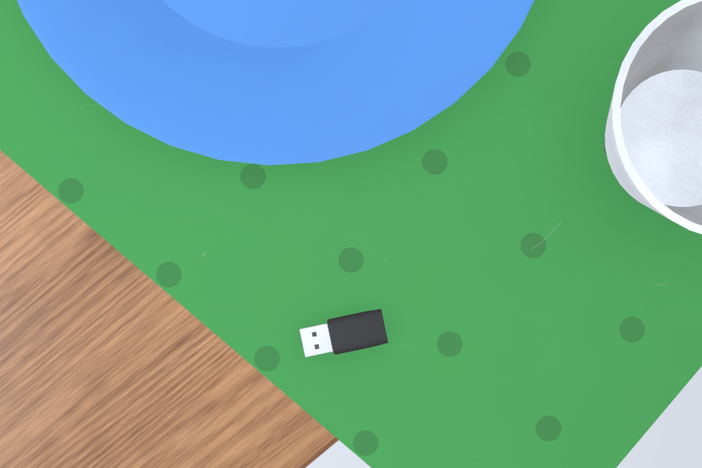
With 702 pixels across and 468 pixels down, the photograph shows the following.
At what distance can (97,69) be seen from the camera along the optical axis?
605mm

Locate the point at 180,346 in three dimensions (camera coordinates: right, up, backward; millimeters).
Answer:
(-71, -47, -616)

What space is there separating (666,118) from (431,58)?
102mm

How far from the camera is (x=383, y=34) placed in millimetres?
612

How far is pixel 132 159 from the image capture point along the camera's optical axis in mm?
618

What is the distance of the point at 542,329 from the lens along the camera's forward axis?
0.615 metres

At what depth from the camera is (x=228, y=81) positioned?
609mm

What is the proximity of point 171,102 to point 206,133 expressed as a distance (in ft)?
0.064

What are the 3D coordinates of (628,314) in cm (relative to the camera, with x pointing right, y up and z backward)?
(11.7, -3.4, -61.6)

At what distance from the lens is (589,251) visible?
2.023 feet

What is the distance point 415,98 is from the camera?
0.605 m

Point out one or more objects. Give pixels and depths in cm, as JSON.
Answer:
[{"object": "USB stick", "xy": [345, 333], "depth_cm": 60.8}]

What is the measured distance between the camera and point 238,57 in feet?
2.011

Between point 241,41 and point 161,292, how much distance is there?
11.1 centimetres
